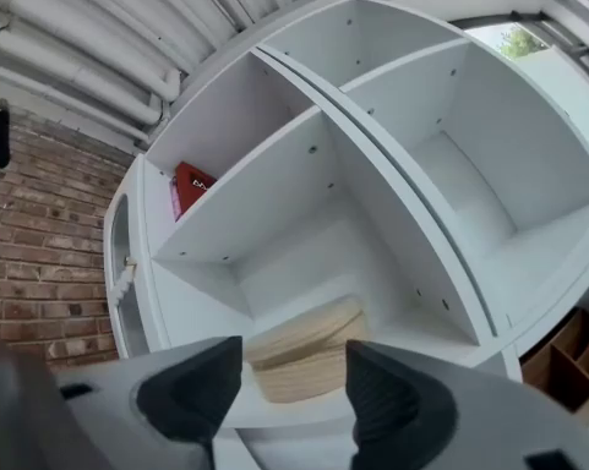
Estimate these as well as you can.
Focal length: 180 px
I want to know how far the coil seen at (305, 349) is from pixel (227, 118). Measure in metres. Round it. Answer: 0.56 meters.
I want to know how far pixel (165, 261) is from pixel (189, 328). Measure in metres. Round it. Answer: 0.14 meters.
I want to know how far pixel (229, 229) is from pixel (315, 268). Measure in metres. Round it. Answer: 0.21 meters.
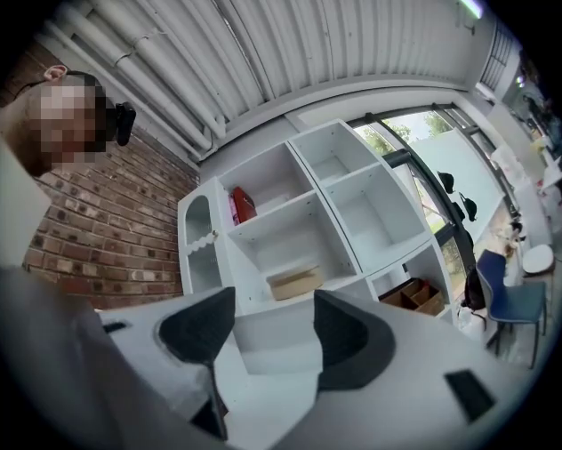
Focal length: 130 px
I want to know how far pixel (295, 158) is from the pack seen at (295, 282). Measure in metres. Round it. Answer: 0.49 meters.
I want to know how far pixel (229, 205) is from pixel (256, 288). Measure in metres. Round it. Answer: 0.42 meters.
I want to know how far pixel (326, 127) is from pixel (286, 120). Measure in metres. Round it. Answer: 0.82 meters.
